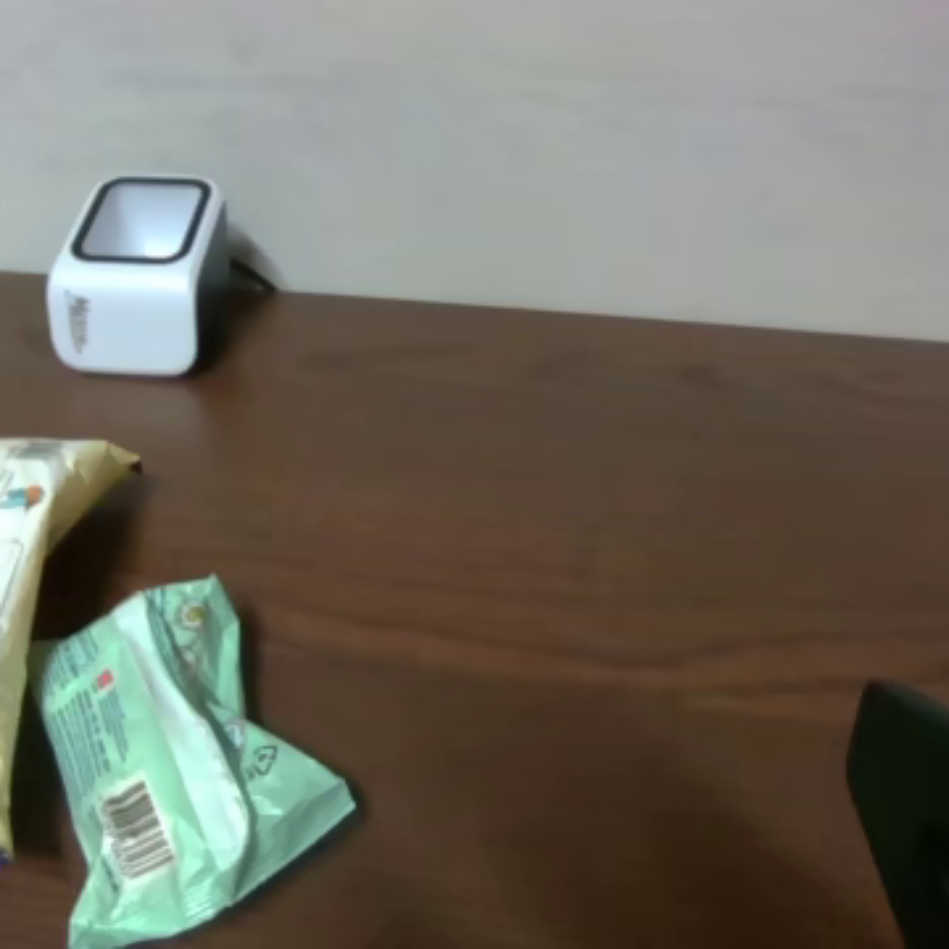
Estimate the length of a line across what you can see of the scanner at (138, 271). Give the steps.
Real span: about 12.1 cm
Edge pixels: (138, 177), (138, 373)
Apparent span = 373 - 177 = 196 px
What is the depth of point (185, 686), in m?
0.261
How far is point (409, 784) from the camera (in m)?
0.272
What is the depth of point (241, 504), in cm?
39.4
